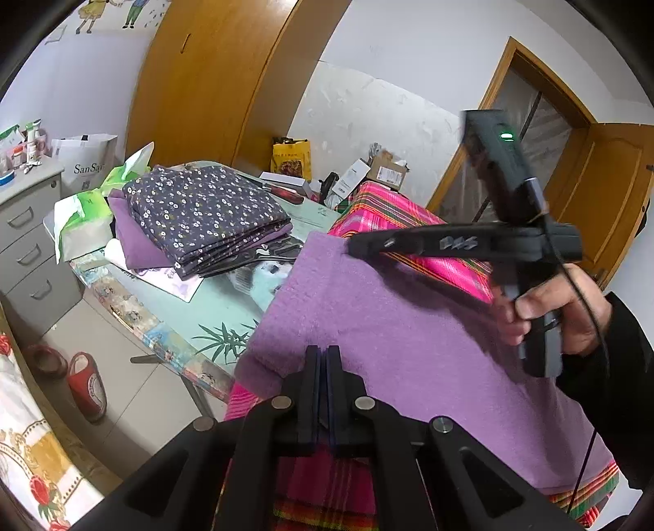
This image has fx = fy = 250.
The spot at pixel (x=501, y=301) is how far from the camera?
The camera is 0.151 meters from the spot at pixel (x=501, y=301).
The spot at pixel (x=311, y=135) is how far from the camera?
The camera is 1.290 meters from the spot at pixel (x=311, y=135).
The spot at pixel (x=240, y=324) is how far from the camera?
The camera is 0.286 meters from the spot at pixel (x=240, y=324).
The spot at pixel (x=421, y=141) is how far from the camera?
The camera is 1.167 meters from the spot at pixel (x=421, y=141).
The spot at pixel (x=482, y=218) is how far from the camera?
The camera is 1.543 meters from the spot at pixel (x=482, y=218).
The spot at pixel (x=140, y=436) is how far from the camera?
The camera is 0.497 meters from the spot at pixel (x=140, y=436).
